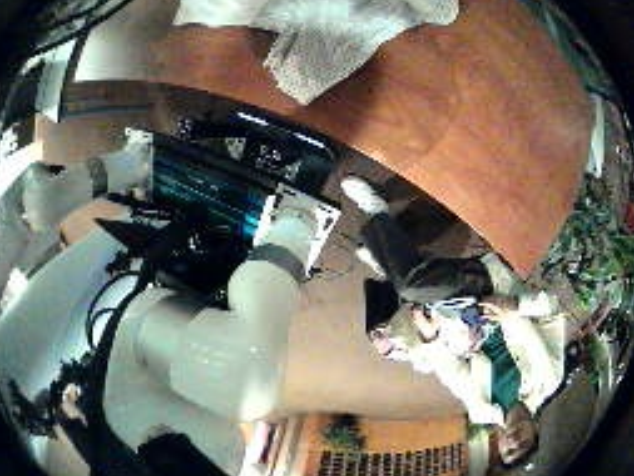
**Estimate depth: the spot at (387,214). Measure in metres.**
about 0.879 m

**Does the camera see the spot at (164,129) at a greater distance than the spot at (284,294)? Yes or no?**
yes

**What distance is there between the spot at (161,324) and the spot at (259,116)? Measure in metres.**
about 0.800 m

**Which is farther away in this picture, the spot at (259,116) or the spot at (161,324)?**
the spot at (259,116)

